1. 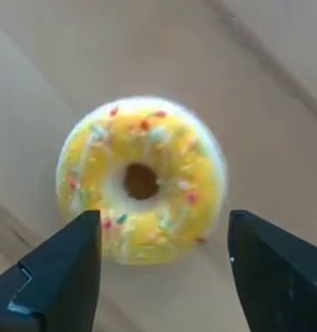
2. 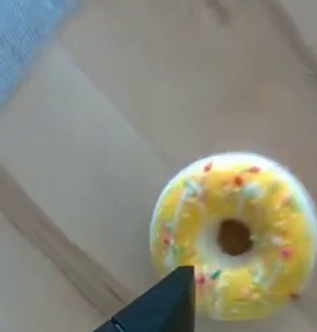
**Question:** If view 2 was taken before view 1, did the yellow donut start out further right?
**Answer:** Yes.

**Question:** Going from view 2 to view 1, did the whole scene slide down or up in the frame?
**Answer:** Up.

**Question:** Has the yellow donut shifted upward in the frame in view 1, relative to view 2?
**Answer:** Yes.

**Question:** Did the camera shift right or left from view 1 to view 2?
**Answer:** Left.

